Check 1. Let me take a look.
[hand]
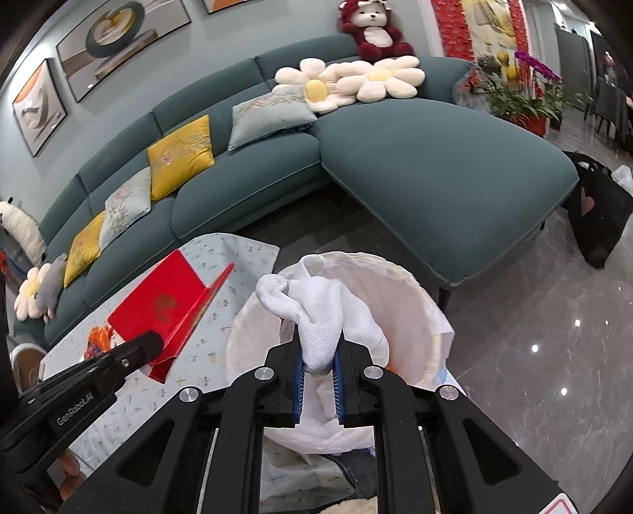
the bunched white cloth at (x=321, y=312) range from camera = 10.5 centimeters
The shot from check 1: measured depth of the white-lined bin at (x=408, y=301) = 28.9 centimeters
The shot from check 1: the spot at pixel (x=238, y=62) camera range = 105.2 centimeters
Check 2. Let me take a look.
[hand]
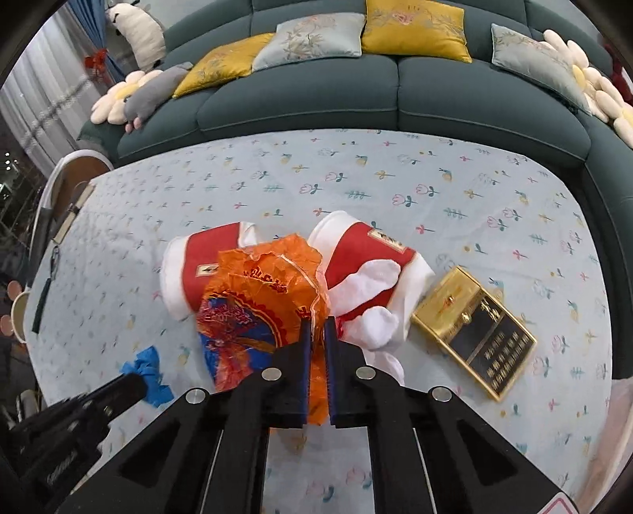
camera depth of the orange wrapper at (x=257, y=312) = 12.1 centimeters
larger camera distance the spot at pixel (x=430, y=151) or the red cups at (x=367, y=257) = the spot at pixel (x=430, y=151)
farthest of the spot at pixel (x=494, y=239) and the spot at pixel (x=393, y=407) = the spot at pixel (x=494, y=239)
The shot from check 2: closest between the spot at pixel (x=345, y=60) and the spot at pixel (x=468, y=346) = the spot at pixel (x=468, y=346)
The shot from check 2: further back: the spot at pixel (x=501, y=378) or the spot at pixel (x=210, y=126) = the spot at pixel (x=210, y=126)
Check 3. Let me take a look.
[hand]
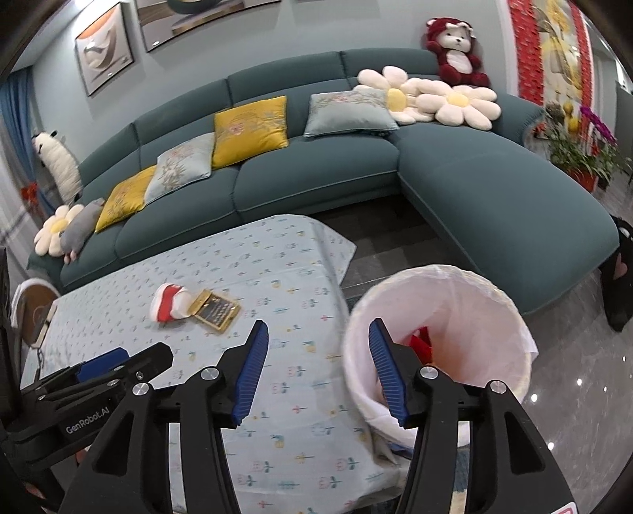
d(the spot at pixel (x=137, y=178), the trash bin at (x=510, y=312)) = 166.0 centimeters
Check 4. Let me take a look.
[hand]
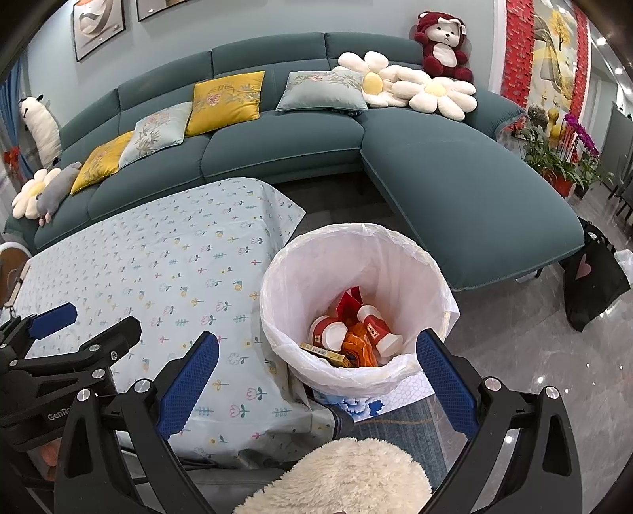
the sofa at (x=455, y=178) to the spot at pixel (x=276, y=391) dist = 67.2 centimeters
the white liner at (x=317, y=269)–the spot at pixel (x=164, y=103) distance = 147.3 centimeters
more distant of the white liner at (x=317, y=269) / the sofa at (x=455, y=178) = the sofa
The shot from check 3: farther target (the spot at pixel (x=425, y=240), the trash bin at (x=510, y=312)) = the spot at pixel (x=425, y=240)
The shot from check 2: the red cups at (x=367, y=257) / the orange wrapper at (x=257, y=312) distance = 7.5 centimeters
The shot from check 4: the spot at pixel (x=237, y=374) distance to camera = 26.1 centimeters
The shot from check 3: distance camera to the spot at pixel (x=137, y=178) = 108.4 centimeters
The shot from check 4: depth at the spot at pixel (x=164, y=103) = 101.5 centimeters
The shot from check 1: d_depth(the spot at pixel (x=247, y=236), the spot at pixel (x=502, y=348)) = 71.2 centimeters
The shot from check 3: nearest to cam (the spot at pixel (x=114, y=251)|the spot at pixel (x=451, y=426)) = the spot at pixel (x=451, y=426)
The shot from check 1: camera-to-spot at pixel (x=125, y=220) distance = 91.4 centimeters
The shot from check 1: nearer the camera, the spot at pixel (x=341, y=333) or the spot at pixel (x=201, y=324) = the spot at pixel (x=341, y=333)
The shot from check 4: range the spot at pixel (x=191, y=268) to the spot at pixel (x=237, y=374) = 20.6 centimeters
